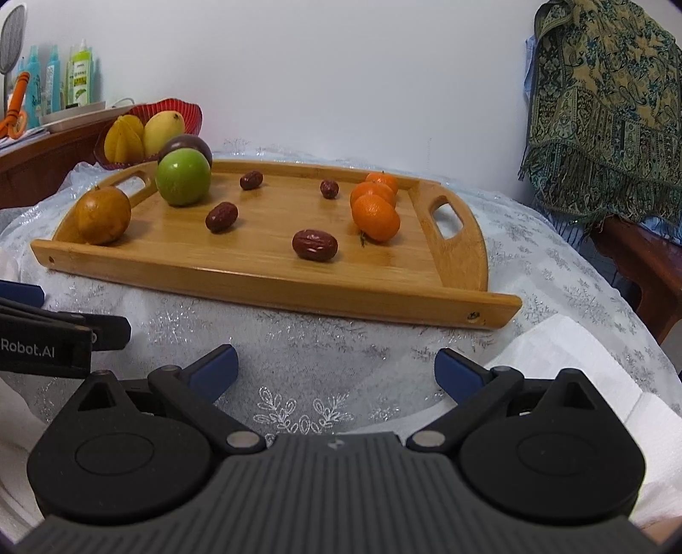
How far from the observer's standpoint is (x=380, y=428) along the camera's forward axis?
134mm

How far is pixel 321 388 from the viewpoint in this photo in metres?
0.152

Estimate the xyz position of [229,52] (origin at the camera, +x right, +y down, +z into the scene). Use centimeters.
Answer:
(-25.3, -50.9, 57.6)

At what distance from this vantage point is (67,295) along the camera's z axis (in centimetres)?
17.6

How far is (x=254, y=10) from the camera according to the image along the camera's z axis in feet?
1.695

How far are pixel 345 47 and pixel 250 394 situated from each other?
693mm

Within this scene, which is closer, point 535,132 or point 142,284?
point 142,284

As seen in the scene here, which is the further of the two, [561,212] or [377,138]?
[377,138]

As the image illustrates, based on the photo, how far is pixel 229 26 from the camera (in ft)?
1.763

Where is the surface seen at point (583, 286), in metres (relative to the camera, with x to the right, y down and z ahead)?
(0.268, 0.016, 0.271)

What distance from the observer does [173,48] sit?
56.1cm

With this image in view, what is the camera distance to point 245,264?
0.218 metres

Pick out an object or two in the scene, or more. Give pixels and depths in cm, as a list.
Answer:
- tray [277, 290]: 18.2 cm
- red date [314, 245]: 21.9 cm

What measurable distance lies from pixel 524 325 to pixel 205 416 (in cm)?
21.8

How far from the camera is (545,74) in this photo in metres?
0.498

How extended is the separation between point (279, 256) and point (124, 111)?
65.5 centimetres

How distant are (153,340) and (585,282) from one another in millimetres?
409

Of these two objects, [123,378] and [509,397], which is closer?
[509,397]
